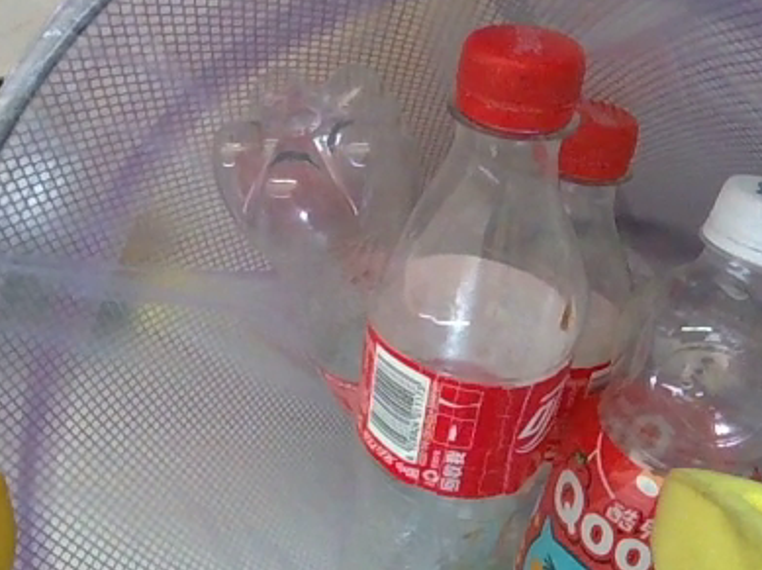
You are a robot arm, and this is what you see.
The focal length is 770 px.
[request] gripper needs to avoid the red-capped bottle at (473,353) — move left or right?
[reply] left
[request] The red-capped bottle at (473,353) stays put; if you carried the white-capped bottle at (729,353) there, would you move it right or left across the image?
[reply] left
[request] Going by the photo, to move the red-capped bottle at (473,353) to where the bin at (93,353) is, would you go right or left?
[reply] left
